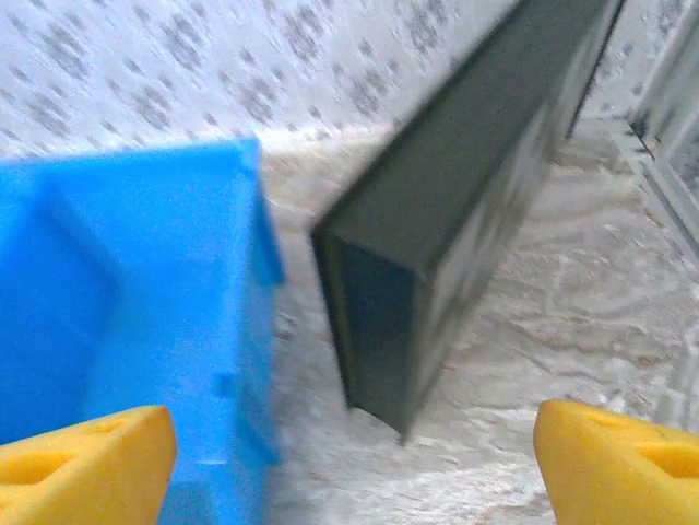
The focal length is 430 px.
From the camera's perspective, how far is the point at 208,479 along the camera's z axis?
0.519 ft

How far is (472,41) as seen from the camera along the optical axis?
15.92 inches

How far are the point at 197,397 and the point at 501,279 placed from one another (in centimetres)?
24.0

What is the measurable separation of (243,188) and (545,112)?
0.17 m

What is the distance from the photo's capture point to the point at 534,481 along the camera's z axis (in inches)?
9.72

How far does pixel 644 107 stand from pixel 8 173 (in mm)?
577

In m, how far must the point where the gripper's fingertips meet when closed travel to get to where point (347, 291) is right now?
0.07

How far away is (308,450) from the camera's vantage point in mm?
266

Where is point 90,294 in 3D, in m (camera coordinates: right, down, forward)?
(-0.192, 0.023, 0.311)

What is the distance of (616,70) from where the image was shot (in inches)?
16.98

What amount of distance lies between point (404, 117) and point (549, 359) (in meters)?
0.30

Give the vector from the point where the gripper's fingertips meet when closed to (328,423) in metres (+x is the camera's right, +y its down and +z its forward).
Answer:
(-0.016, 0.068, 0.182)

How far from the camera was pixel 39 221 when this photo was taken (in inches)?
10.53

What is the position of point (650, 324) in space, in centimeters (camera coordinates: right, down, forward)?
(21.5, 4.4, 30.3)

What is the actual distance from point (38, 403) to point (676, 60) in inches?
23.53

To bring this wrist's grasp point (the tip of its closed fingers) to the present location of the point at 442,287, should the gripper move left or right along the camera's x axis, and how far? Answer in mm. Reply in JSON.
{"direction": "right", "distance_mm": 32}

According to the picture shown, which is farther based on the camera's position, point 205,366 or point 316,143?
point 316,143

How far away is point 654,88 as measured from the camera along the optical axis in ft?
1.44

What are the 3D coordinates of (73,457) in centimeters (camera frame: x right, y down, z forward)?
(-4.5, 3.2, 6.9)

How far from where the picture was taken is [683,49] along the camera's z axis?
1.325 feet

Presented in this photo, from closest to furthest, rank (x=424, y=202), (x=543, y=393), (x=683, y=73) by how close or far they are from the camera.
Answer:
(x=424, y=202), (x=543, y=393), (x=683, y=73)

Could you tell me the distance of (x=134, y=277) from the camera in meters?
0.35

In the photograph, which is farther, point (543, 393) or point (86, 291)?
point (86, 291)

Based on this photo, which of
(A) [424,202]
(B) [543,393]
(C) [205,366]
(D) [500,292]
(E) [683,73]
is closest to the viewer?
(A) [424,202]

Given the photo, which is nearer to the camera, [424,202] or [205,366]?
[424,202]

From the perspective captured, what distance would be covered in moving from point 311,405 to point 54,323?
173 millimetres

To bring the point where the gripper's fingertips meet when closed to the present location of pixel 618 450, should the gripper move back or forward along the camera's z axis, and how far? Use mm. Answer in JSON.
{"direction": "back", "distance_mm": 26}
